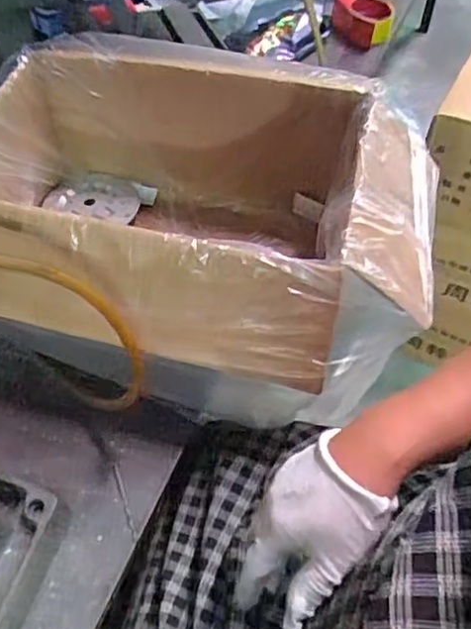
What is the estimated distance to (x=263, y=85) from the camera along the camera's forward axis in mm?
712

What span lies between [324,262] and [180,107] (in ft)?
1.144

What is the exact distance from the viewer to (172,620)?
608mm

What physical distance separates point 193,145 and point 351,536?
0.561 m

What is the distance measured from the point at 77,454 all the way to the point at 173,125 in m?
0.435

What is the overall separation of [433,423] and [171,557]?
1.128ft

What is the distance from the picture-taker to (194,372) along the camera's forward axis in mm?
628

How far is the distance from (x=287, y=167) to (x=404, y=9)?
111.8cm

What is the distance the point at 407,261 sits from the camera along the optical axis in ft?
2.026

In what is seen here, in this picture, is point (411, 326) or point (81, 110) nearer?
point (411, 326)

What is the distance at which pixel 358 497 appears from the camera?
0.427 metres

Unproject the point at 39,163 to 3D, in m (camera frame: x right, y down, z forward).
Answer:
(-0.265, -0.203, 0.804)

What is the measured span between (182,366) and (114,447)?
14.4 centimetres

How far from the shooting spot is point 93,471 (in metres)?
0.677

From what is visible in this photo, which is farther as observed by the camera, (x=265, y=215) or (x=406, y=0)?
(x=406, y=0)

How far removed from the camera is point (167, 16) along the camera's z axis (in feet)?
3.555

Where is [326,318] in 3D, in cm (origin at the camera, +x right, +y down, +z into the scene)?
(8.1, 0.2, 57.2)

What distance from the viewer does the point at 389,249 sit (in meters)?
0.592

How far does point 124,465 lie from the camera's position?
0.682m

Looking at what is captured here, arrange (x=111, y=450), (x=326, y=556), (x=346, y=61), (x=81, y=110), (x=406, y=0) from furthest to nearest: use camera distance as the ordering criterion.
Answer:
1. (x=406, y=0)
2. (x=346, y=61)
3. (x=81, y=110)
4. (x=111, y=450)
5. (x=326, y=556)

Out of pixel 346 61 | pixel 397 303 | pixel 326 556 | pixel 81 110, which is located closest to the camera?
pixel 326 556

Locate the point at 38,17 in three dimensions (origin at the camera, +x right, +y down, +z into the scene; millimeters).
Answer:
(-290, -437, 858)

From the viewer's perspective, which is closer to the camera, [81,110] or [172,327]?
[172,327]
